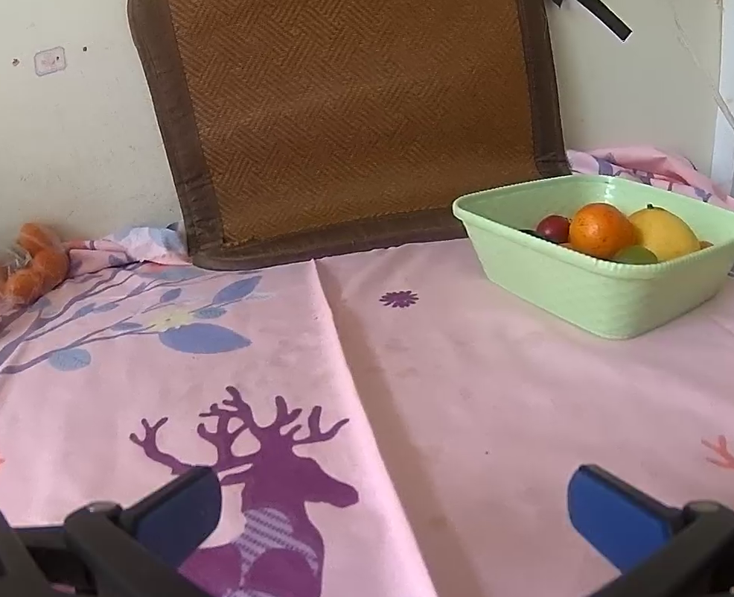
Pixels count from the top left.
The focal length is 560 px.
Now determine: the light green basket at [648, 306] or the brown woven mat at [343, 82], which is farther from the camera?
The brown woven mat, it's more distant.
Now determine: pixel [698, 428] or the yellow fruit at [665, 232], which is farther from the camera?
The yellow fruit at [665, 232], it's more distant.
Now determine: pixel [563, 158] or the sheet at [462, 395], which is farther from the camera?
Pixel [563, 158], it's more distant.
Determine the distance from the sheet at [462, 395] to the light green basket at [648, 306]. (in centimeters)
I'd say 12.0 centimeters.
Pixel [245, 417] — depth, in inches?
That's 10.8 inches.
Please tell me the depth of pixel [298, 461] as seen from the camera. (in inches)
Close to 9.4 inches.
